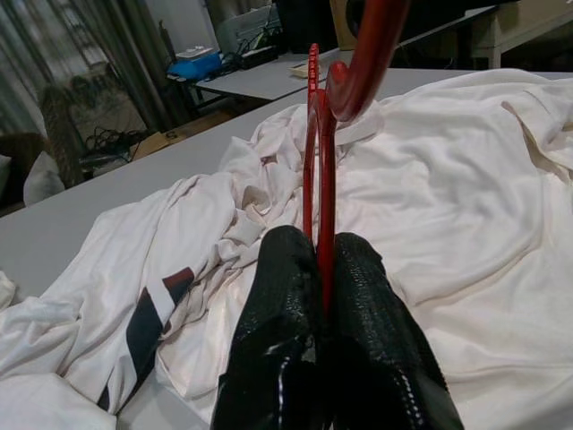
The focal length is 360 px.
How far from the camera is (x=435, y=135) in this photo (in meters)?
0.340

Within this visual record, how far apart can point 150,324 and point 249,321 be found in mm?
203

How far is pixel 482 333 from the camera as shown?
0.186 m

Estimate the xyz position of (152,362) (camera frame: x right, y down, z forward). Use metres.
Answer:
(-0.087, 0.096, 0.237)

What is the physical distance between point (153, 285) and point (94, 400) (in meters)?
0.078

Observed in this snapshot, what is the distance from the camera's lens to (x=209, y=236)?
29.6cm

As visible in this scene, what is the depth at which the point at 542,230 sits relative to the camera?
234 mm

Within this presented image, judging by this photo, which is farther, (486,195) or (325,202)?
(486,195)

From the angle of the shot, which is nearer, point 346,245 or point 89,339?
point 346,245

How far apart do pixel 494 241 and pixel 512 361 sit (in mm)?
89

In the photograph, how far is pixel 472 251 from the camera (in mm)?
236

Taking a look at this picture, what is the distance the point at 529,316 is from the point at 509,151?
0.495 ft

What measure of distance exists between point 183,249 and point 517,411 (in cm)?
23.2

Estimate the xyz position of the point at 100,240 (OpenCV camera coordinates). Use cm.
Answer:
(-18.2, 2.6, 35.8)

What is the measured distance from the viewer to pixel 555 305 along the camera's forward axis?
0.190 m

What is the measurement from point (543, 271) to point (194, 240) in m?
0.239

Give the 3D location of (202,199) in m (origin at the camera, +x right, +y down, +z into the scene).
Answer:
(-0.077, -0.014, 0.341)

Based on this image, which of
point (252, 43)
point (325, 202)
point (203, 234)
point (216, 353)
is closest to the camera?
point (325, 202)

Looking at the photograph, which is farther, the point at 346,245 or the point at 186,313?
the point at 186,313

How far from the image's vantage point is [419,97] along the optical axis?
382 mm

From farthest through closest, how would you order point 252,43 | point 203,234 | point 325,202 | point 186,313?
point 252,43
point 203,234
point 186,313
point 325,202

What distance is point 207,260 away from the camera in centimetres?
27.9

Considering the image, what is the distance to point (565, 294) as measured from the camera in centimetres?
19.3
